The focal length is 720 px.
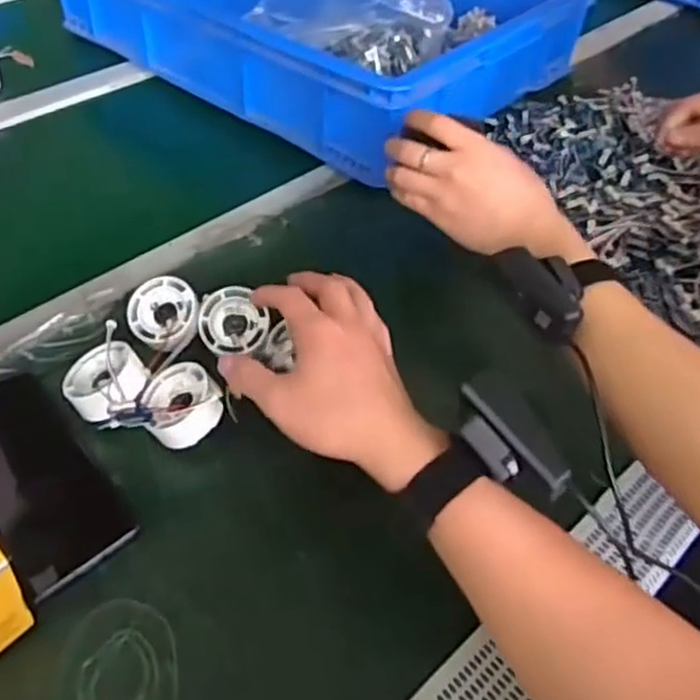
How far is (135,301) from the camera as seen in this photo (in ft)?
1.789

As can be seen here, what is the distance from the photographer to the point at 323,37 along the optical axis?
0.782m

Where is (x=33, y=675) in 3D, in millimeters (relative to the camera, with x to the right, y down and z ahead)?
(-175, 173, 406)

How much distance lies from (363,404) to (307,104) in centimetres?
39.7

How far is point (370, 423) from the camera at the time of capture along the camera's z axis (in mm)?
421

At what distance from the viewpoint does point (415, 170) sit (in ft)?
1.856

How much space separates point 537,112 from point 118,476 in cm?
62.9

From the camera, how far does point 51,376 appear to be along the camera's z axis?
20.87 inches

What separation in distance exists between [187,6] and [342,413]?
54.9 cm

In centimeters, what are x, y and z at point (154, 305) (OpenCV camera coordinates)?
(-15.6, -3.8, 55.1)

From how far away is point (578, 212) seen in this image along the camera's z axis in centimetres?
70.8

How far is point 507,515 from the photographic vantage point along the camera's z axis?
391mm

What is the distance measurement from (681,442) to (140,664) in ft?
1.072

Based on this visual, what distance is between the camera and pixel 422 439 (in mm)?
415

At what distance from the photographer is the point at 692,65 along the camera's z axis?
0.986 metres

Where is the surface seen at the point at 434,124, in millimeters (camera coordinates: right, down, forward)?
(66, -184, 564)

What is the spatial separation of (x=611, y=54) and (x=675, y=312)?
499mm
